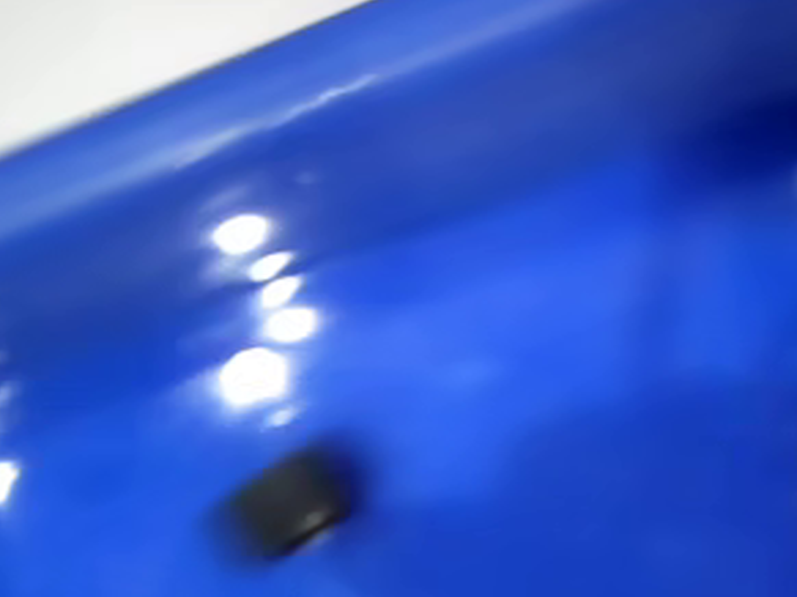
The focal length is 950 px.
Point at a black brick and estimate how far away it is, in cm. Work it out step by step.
Location: (288, 502)
Endpoints: (229, 544), (352, 462)
Apparent size = sqrt((352 - 229)**2 + (544 - 462)**2) = 148 px
Actual size ~ 2.3 cm
Distance from the camera = focal length * actual size / apparent size = 950 * 2.3 / 148 = 14.8 cm
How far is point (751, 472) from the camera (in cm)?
14.9
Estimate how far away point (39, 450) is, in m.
0.160
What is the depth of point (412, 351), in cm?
15.2
